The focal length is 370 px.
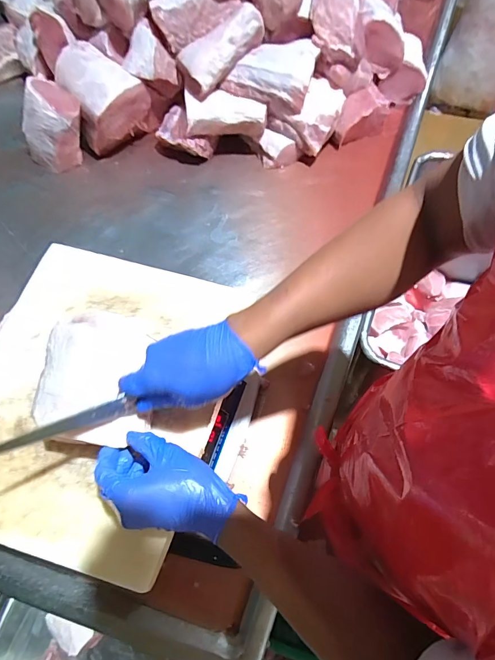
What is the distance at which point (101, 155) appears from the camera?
977 millimetres

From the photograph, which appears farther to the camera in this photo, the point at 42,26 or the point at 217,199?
the point at 42,26

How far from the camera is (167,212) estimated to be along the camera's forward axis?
0.880 m

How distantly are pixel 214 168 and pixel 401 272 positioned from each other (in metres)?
0.701

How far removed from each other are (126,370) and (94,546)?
0.193 meters

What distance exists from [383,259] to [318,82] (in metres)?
0.699

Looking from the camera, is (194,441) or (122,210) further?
(122,210)

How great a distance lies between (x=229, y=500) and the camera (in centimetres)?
32.3

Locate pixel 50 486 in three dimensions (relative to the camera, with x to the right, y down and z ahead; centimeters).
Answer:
(-22.3, 18.4, 41.9)

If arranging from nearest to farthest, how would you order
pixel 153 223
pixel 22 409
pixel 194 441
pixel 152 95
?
1. pixel 194 441
2. pixel 22 409
3. pixel 153 223
4. pixel 152 95

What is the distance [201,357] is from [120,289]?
23.4cm

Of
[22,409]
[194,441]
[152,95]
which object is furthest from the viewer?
[152,95]

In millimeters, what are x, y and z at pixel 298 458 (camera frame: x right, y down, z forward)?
(84, 214, 564)

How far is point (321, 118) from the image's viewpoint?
87.2cm

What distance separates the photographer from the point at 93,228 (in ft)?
2.857

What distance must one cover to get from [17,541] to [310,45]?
0.977 meters

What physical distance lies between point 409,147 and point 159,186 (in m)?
0.566

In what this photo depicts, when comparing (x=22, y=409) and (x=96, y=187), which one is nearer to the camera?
(x=22, y=409)

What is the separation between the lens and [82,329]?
0.446m

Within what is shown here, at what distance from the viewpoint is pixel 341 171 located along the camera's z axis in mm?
1004

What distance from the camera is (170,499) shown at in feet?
1.058

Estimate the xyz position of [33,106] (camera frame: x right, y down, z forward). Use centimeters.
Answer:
(-42.2, -42.2, 91.1)

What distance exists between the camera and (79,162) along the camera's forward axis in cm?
98.8
